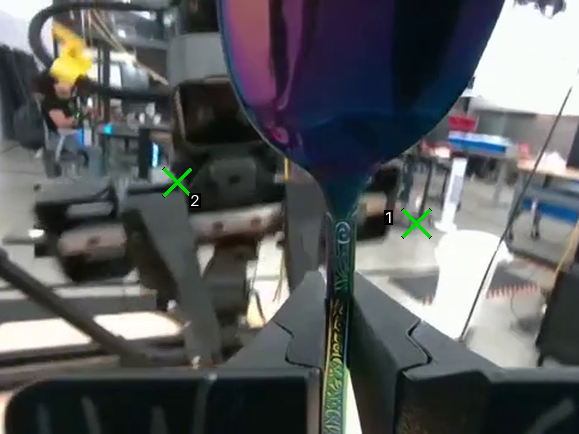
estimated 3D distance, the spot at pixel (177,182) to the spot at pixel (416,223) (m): 5.4
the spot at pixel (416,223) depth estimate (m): 5.3
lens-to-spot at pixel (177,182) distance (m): 0.2
